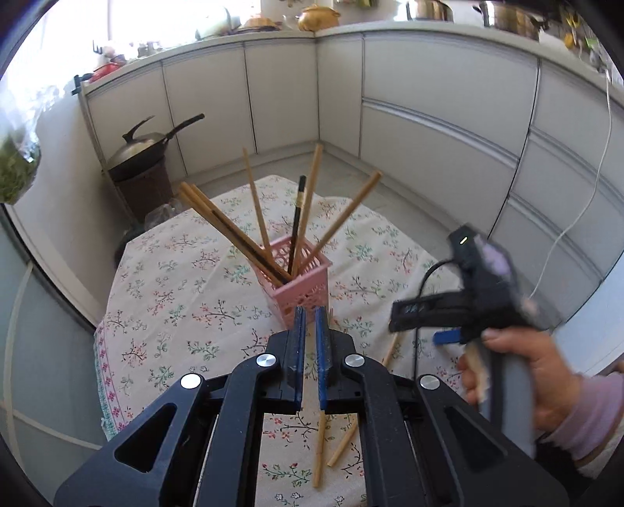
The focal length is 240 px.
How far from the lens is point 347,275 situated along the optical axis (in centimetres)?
38.1

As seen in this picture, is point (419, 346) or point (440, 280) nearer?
point (419, 346)

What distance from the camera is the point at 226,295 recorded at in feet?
1.188

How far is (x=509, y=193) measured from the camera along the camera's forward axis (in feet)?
1.713

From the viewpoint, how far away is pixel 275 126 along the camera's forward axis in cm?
118.0

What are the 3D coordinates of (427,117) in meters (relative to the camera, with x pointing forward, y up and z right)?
(0.675, 0.480, 0.403)

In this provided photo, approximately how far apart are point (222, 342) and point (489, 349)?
0.314 meters

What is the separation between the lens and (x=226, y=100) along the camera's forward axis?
950 mm

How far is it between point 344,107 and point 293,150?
0.437 metres

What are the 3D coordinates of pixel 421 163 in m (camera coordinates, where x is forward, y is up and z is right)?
(0.804, 0.346, 0.417)

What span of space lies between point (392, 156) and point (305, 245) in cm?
82.4

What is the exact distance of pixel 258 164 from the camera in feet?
4.231

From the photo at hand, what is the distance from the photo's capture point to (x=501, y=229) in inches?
23.42

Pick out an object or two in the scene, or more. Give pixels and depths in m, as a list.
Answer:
- pink basket (300, 288): 0.260 m

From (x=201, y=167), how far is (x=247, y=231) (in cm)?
90.4

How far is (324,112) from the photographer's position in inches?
46.97

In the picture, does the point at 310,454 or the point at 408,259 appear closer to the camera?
the point at 310,454

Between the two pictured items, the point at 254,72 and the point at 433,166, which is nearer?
the point at 433,166
